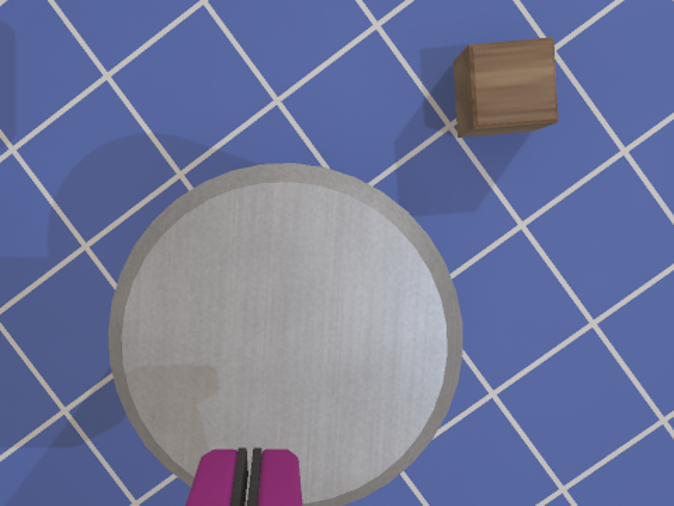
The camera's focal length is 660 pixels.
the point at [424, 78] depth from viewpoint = 9.4 in
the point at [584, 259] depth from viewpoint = 9.7 in
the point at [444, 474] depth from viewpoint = 9.8 in
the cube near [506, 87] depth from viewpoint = 8.4 in
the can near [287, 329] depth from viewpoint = 5.2 in
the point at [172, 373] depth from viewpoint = 5.2 in
